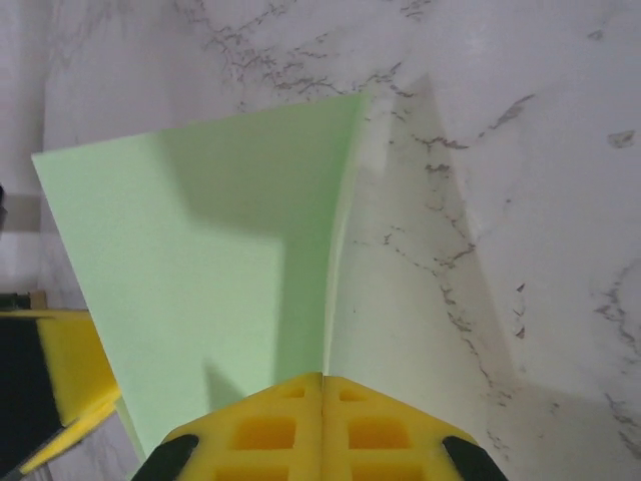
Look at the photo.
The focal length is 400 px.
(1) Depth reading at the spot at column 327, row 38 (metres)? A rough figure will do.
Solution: 0.13m
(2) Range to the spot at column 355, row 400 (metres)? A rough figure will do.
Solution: 0.08m
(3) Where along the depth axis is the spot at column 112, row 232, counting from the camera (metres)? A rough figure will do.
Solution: 0.12m
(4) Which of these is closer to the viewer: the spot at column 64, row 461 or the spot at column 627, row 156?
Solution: the spot at column 627, row 156
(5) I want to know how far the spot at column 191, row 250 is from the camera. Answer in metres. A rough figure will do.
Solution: 0.12m
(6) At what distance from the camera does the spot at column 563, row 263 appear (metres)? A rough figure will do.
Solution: 0.08m
